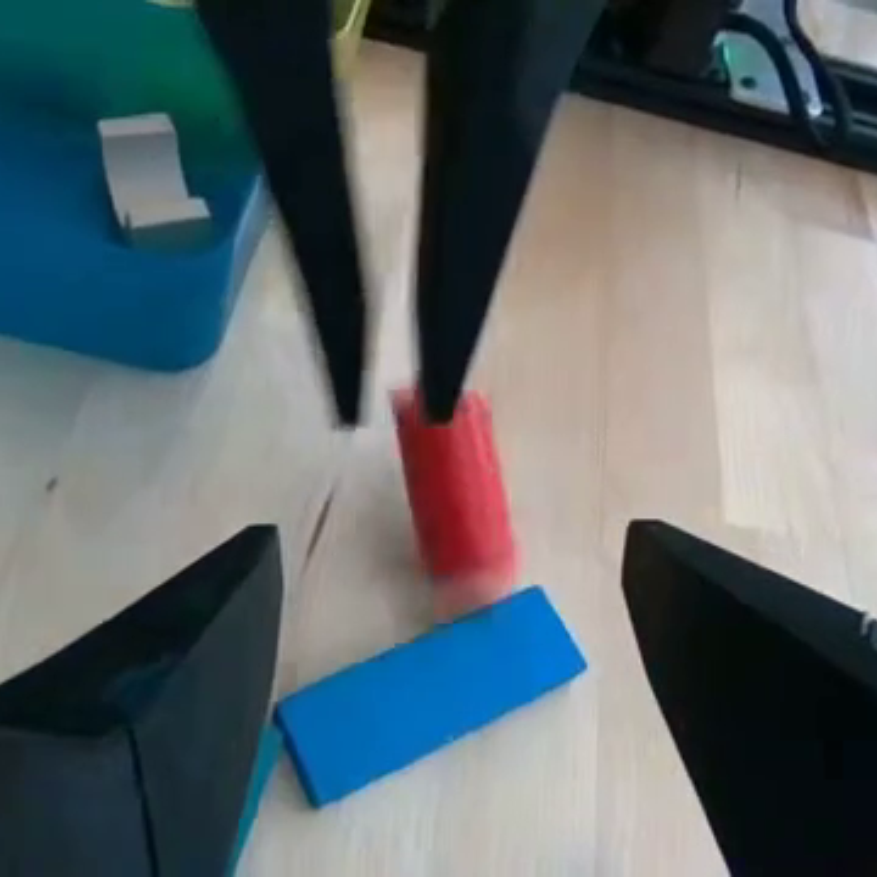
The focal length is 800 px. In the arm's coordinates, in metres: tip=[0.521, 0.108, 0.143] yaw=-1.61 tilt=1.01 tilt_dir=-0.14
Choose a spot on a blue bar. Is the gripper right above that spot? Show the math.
Blue bar: pixel (432, 695)
Where the gripper would land: (338, 794)
Error right in the picture ≈ 0.026 m
Error up in the picture ≈ 0.027 m
Picture right, in the arm's axes = (cos(yaw), sin(yaw)) = (cos(-1.61), sin(-1.61)) = (-0.039, -0.999)
Picture up, in the arm's axes = (-sin(yaw), cos(yaw)) = (0.999, -0.039)
Move = error right × picture right + error up × picture up = 0.026 × (-0.039, -0.999) + 0.027 × (0.999, -0.039) = (0.026, -0.027) m
New position = tip + move = (0.521, 0.108) + (0.026, -0.027) = (0.547, 0.081) m
Distance to move = √(0.026² + (-0.027)²) = 0.037 m
Lined up (within 0.02 m)? 0.037 ≥ 0.02, so no
